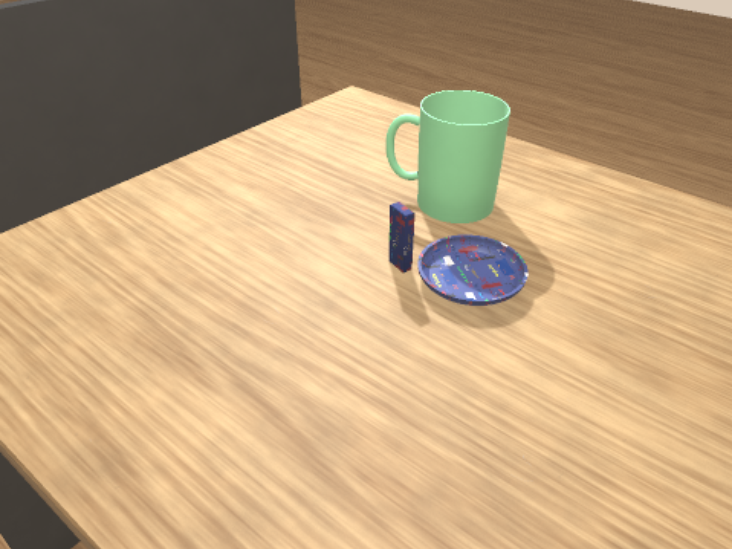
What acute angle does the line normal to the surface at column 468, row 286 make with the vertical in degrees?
approx. 0 deg

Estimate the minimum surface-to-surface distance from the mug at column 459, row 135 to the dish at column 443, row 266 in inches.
approx. 1.8 inches

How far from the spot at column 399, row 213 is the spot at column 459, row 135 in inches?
approx. 4.5 inches

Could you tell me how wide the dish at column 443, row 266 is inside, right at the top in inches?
approx. 4.1 inches

